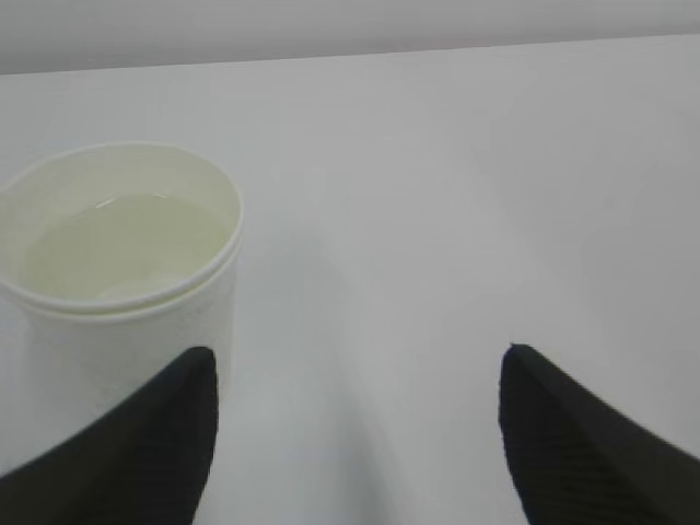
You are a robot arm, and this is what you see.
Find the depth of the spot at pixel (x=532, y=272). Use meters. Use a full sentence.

Relative to the camera, the spot at pixel (x=532, y=272) sits at a depth of 0.273 meters.

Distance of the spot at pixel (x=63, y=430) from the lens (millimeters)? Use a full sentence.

The camera is separated from the spot at pixel (x=63, y=430) by 193 millimeters.

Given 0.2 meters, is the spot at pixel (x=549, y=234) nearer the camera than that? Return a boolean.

False

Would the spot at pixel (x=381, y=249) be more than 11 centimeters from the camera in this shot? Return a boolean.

True

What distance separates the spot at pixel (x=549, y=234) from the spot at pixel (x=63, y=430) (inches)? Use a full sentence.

The estimated distance from the spot at pixel (x=63, y=430) to the spot at pixel (x=549, y=234) is 9.7 inches.

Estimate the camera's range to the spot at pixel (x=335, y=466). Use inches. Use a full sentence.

Relative to the camera, the spot at pixel (x=335, y=466) sits at a depth of 7.5 inches.

